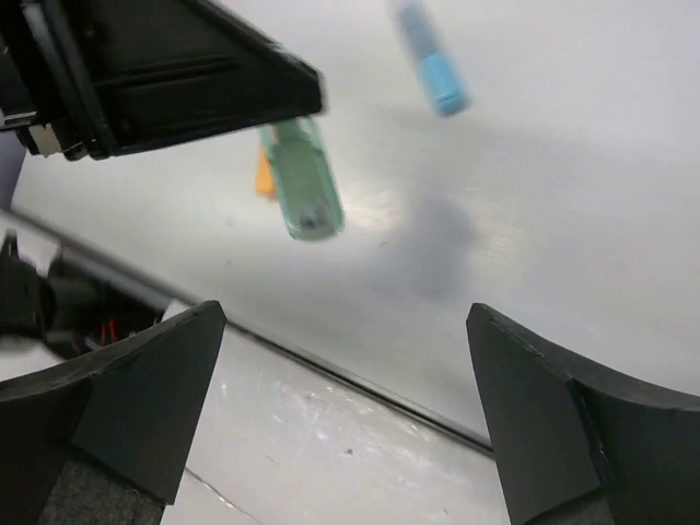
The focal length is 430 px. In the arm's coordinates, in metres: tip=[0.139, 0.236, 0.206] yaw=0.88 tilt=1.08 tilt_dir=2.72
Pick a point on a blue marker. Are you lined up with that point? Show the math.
Blue marker: pixel (439, 76)
Where the gripper would land, going straight down: (468, 319)
Error right in the image ≈ -0.012 m
Error up in the image ≈ 0.187 m
Image right, in the arm's axes = (cos(yaw), sin(yaw)) = (cos(0.88), sin(0.88)) = (0.637, 0.771)
Image up, in the arm's axes = (-sin(yaw), cos(yaw)) = (-0.771, 0.637)
Move = error right × image right + error up × image up = -0.012 × (0.637, 0.771) + 0.187 × (-0.771, 0.637) = (-0.152, 0.110) m
Goal = tip + move = (0.139, 0.236) + (-0.152, 0.110) = (-0.013, 0.346) m
Distance to move = √((-0.152)² + 0.110²) = 0.188 m
Lined up (within 0.02 m)? 0.188 ≥ 0.02, so no
